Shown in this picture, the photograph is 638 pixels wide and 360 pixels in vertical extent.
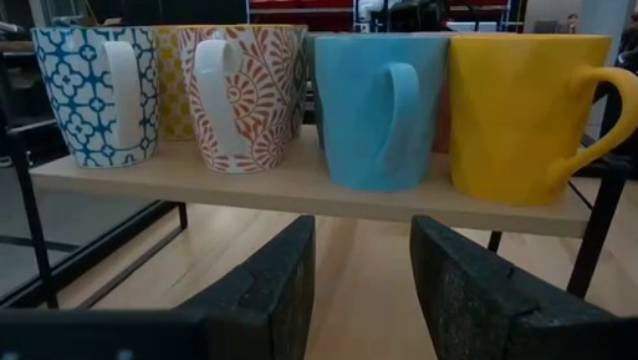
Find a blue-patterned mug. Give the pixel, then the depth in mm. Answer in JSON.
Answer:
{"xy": [92, 95], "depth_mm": 294}

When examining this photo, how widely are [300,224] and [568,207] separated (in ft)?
0.658

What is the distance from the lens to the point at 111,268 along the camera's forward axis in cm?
45.4

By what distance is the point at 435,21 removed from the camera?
566mm

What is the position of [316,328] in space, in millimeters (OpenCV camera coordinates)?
(-2, 130, 359)

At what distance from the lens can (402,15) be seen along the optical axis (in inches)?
22.50

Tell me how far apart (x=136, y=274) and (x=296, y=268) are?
42.2 centimetres

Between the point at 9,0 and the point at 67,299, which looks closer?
the point at 67,299

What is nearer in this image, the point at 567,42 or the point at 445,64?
the point at 567,42

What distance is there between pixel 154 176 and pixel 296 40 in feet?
0.483

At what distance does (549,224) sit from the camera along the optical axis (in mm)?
224

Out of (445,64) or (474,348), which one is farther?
(445,64)

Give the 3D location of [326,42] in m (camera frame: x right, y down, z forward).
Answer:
(0.005, -0.083, 0.243)

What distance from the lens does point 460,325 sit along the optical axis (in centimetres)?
7.6

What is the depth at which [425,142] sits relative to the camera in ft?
0.853

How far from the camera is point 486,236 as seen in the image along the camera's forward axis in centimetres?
49.9

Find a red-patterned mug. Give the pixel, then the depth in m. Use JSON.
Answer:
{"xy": [250, 95], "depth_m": 0.278}

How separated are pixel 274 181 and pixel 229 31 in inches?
4.10

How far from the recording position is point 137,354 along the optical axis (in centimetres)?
3.6
